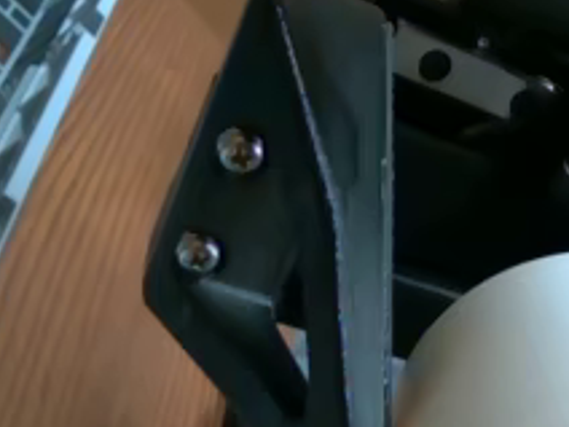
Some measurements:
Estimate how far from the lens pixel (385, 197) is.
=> ~114 mm
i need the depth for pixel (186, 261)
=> ~145 mm
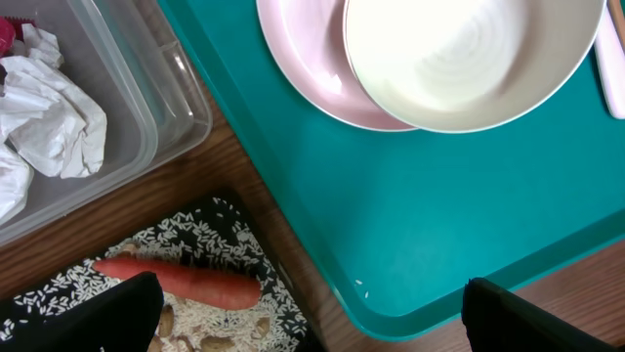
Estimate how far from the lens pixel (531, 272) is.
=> ~269 mm
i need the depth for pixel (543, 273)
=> ~266 mm
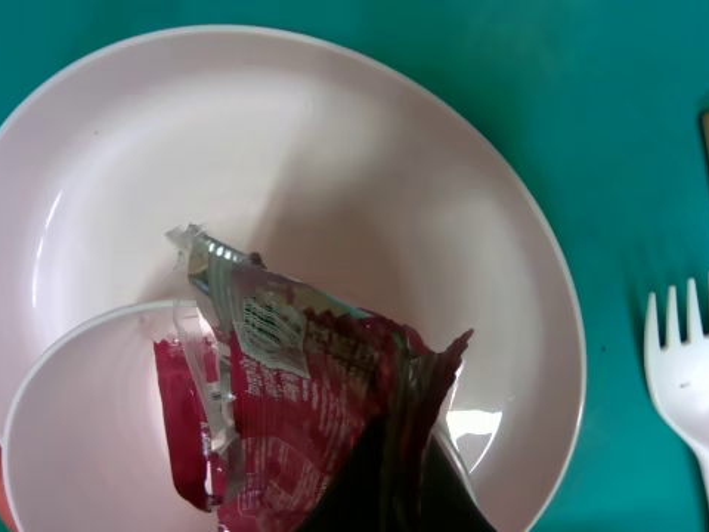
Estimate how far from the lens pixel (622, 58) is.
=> ~115 mm
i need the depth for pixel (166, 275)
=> ~158 mm
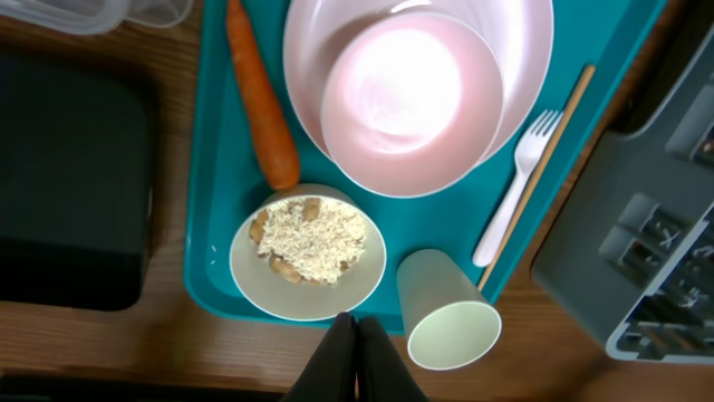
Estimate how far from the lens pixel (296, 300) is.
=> ~313 mm
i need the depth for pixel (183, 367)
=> ~385 mm
